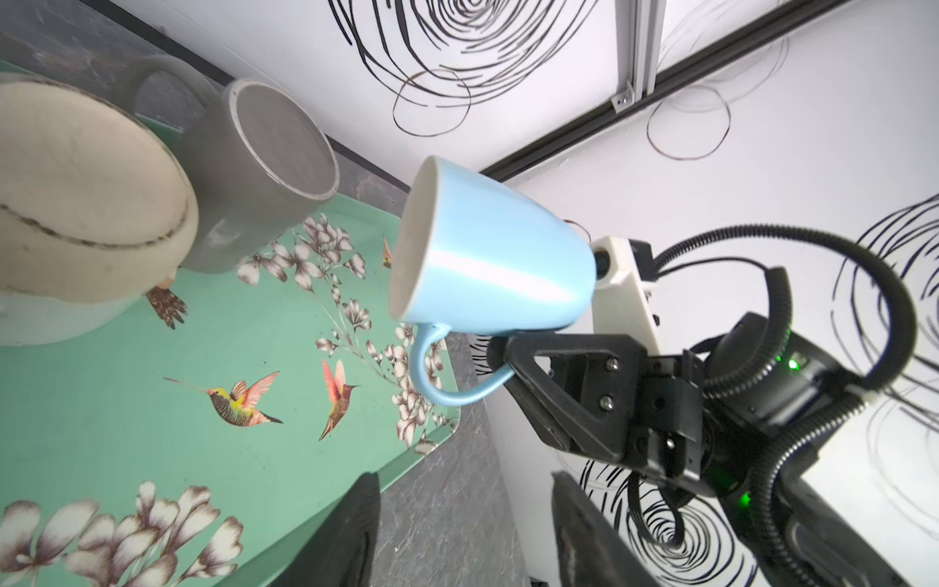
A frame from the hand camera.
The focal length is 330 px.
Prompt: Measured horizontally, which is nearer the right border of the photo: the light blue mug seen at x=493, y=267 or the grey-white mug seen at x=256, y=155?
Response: the light blue mug

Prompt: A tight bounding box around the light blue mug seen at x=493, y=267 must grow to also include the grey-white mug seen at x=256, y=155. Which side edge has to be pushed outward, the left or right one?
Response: left

